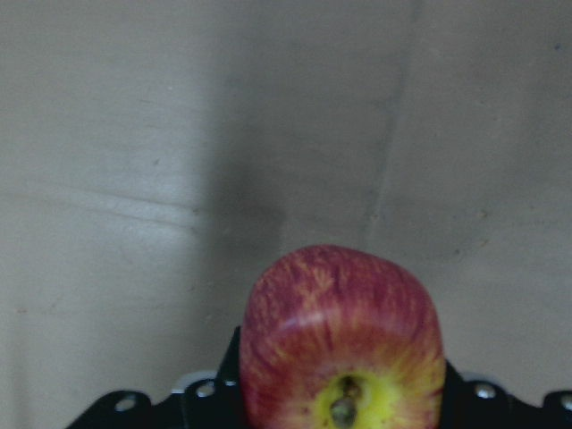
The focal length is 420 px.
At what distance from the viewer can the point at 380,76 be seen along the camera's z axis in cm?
19.0

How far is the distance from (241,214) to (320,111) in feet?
0.212

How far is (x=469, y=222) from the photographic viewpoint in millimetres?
204

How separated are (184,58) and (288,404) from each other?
0.524 feet

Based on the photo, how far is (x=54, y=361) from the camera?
0.250 m

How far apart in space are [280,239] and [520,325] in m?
0.133

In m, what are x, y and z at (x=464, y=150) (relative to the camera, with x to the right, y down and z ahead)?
(0.080, -0.030, 0.196)

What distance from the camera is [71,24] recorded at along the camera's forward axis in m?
0.197

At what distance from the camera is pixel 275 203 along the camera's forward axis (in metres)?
0.211

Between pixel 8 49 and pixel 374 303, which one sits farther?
pixel 8 49

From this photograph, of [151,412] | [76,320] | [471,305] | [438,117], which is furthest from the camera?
[76,320]

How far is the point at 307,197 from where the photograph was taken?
0.685ft

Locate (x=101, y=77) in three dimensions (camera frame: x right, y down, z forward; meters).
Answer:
(-0.094, -0.066, 0.203)

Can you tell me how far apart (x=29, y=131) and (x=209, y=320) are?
13.6 centimetres

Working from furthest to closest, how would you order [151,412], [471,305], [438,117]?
[471,305] > [438,117] > [151,412]

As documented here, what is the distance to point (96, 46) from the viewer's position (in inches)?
7.84

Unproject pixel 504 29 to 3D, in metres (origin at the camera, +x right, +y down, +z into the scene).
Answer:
(0.092, -0.080, 0.181)

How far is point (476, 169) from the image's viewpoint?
0.198 m

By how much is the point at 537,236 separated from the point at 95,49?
0.762 feet

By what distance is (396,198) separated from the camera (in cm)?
20.5

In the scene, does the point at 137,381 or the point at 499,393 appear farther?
the point at 137,381

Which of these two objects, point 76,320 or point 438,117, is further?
point 76,320

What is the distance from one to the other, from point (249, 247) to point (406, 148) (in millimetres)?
93
